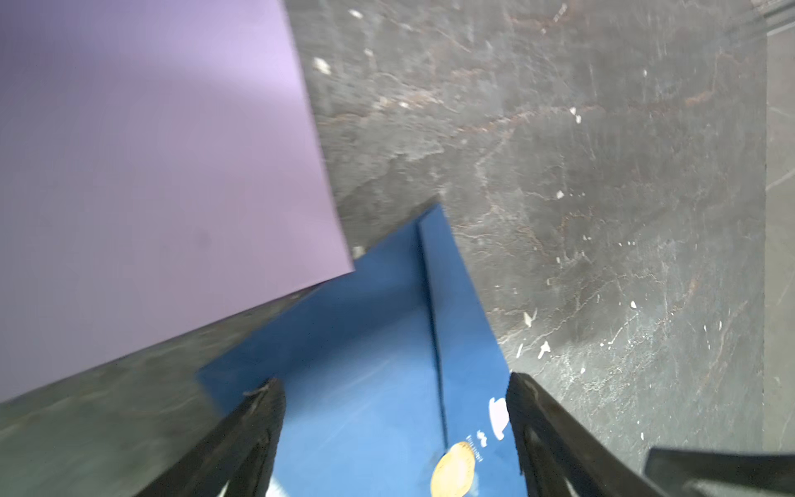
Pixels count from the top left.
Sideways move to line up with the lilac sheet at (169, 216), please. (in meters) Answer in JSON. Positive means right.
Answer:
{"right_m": -0.069}
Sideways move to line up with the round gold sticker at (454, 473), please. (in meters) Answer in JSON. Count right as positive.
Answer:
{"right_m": 0.028}
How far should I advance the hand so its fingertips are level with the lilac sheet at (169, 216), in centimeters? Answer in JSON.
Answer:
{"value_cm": 1.6}
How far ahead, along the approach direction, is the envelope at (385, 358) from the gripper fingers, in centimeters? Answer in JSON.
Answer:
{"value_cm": 2.3}
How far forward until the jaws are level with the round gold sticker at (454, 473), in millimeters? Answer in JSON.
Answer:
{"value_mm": 11}
